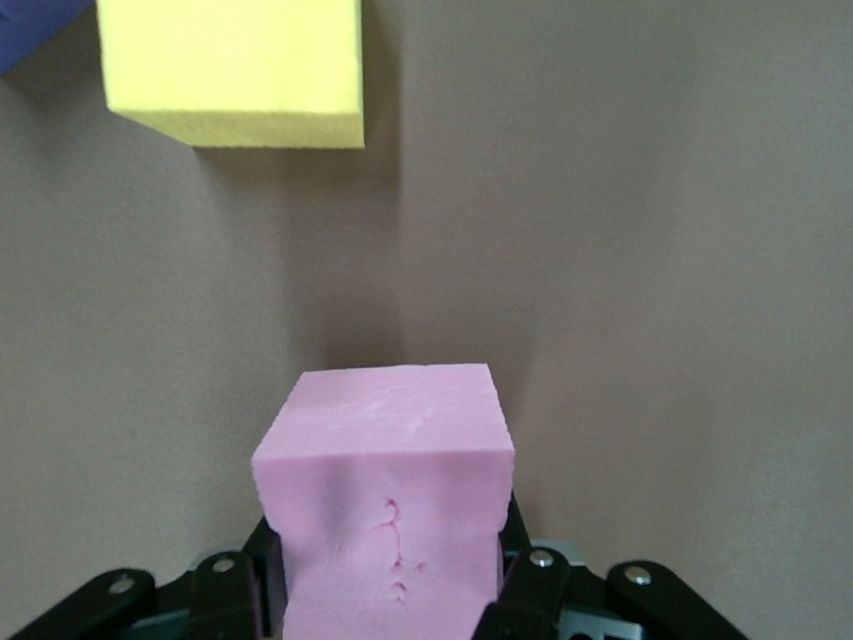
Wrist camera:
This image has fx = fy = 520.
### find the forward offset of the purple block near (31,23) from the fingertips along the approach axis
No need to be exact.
Around 1 centimeter.

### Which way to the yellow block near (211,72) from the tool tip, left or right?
Left.

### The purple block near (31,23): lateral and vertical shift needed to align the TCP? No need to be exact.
11 centimeters to the left and 15 centimeters up.

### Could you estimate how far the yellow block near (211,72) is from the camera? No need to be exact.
Around 12 centimeters.

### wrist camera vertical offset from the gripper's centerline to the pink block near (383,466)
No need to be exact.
3 centimeters up.

